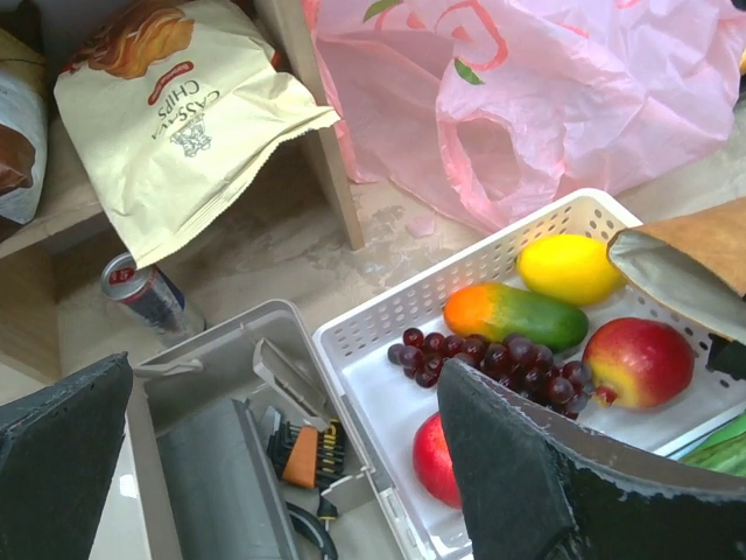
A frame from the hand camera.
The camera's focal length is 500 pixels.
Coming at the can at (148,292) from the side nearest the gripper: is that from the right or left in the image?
right
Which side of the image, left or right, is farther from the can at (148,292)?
right
